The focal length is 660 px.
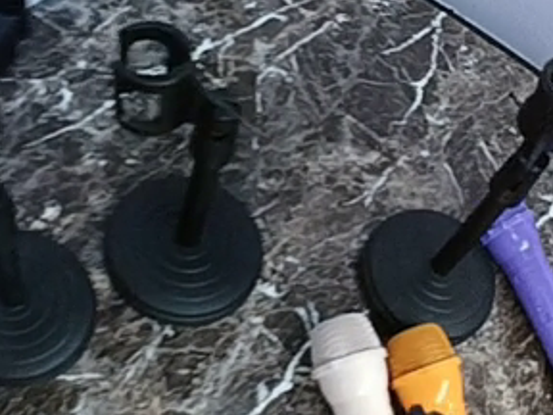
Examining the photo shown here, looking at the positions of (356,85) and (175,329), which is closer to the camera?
(175,329)

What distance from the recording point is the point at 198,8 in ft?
1.95

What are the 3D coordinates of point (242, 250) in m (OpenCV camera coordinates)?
(-0.023, 0.030, 0.461)

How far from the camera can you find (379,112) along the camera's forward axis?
0.58 metres

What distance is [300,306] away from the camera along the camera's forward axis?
46.7 cm

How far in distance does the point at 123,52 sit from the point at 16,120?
0.23m

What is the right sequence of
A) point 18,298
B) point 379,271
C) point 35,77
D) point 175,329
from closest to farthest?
point 18,298, point 175,329, point 379,271, point 35,77

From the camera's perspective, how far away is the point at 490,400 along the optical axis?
464 millimetres

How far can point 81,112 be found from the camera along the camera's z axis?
1.654ft

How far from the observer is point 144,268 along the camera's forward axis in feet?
1.42

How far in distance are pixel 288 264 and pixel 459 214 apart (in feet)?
0.53

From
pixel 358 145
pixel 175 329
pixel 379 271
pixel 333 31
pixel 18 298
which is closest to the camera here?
pixel 18 298

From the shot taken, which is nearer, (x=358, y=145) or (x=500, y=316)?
(x=500, y=316)

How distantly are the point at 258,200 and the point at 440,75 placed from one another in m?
0.25

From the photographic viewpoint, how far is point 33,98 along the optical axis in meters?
0.50

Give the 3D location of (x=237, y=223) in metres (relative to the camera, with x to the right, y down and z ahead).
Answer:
(-0.028, 0.012, 0.472)

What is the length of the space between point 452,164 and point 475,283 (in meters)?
0.13

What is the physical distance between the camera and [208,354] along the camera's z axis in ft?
1.42

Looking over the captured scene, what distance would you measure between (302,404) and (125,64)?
0.26 metres

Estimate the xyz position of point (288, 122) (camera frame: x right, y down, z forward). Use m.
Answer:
(0.011, -0.071, 0.550)

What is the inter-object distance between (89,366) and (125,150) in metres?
0.17

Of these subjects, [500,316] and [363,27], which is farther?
[363,27]

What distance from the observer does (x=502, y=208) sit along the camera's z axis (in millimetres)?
395
